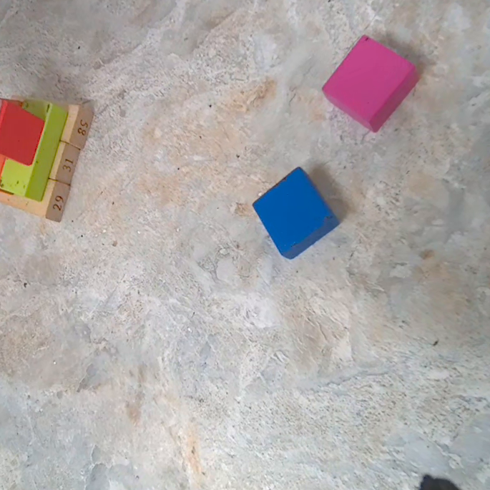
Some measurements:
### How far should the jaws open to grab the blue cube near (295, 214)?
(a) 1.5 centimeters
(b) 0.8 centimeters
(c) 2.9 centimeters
(c) 2.9 centimeters

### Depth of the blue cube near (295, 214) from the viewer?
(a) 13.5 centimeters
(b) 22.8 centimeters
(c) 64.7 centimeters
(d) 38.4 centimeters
(b) 22.8 centimeters

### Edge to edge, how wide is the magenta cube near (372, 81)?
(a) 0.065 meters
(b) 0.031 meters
(b) 0.031 meters

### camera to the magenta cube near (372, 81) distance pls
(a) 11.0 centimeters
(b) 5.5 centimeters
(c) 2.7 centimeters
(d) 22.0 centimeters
(d) 22.0 centimeters

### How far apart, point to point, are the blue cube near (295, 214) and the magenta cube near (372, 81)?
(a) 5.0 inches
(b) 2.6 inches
(b) 2.6 inches

